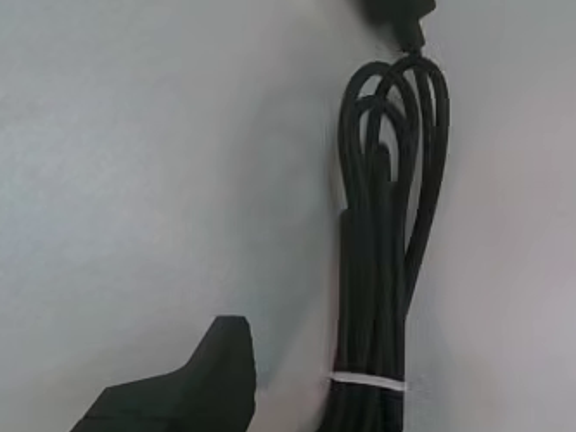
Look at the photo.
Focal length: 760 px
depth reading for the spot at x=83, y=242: 17.9 cm
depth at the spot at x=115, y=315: 17.7 cm
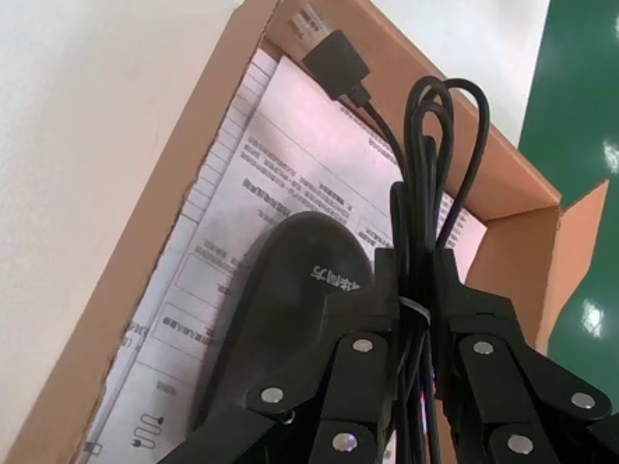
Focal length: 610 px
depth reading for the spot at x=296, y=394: 10.2 cm
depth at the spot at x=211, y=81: 22.1 cm
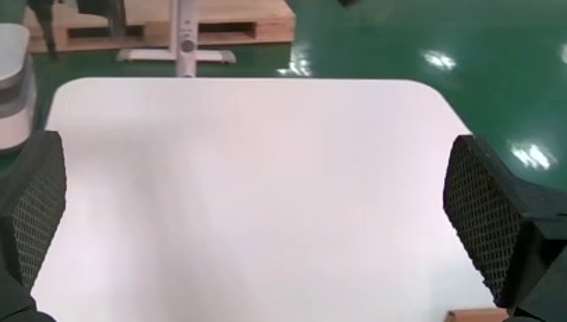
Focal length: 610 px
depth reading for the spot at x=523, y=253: 12.7 cm
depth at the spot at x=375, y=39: 284.7 cm
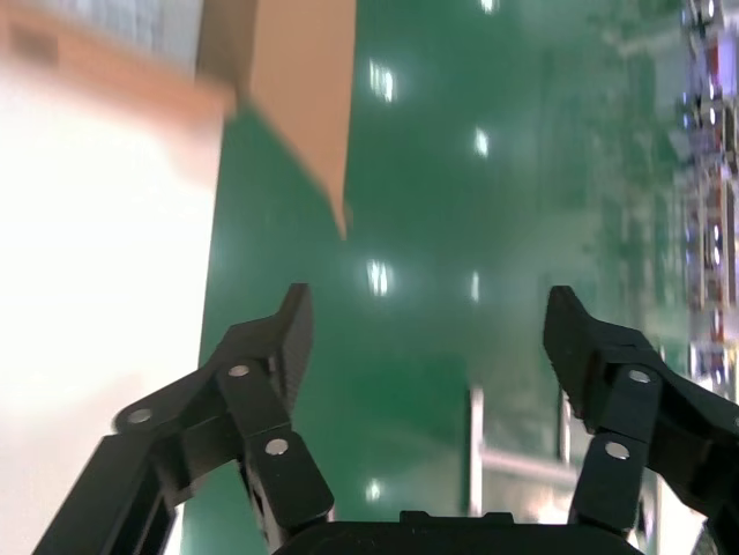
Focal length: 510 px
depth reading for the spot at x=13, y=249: 24.6 cm
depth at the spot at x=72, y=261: 26.4 cm
